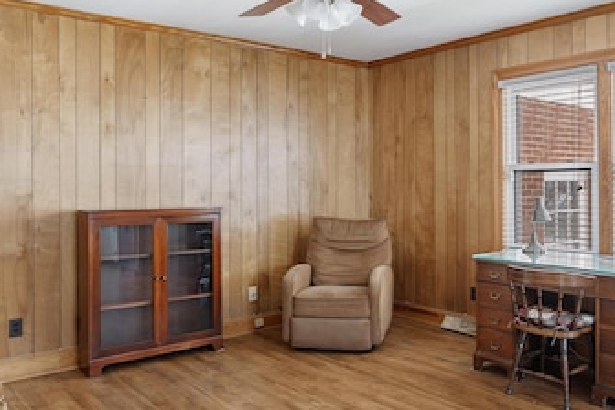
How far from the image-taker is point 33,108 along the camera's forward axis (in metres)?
4.30

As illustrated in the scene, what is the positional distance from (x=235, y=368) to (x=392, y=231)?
2119mm

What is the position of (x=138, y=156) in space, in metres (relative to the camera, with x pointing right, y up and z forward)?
(-1.26, 0.38, 4.67)

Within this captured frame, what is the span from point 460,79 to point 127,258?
3021mm

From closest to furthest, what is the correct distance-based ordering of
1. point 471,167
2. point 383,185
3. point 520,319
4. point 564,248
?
1. point 520,319
2. point 564,248
3. point 471,167
4. point 383,185

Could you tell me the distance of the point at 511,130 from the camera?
14.6ft

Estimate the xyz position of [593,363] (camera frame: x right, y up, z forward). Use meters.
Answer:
(1.79, -1.00, 3.28)

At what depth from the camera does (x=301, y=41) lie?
499 centimetres

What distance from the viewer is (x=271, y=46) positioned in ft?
16.9

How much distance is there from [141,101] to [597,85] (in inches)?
136

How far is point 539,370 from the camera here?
3.67 meters

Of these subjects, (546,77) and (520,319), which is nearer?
(520,319)

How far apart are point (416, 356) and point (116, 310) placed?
2174 millimetres

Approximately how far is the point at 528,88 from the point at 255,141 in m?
2.40

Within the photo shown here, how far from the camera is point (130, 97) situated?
15.1ft

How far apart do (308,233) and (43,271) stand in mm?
2142

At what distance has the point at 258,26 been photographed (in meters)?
4.56

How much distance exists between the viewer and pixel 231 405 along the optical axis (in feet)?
11.4

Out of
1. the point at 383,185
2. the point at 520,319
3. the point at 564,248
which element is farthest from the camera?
the point at 383,185

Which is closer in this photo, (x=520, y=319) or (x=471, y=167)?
(x=520, y=319)

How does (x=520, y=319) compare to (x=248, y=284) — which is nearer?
(x=520, y=319)

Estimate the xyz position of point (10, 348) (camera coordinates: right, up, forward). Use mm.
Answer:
(-1942, -960, 4252)

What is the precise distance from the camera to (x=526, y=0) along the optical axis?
11.9ft
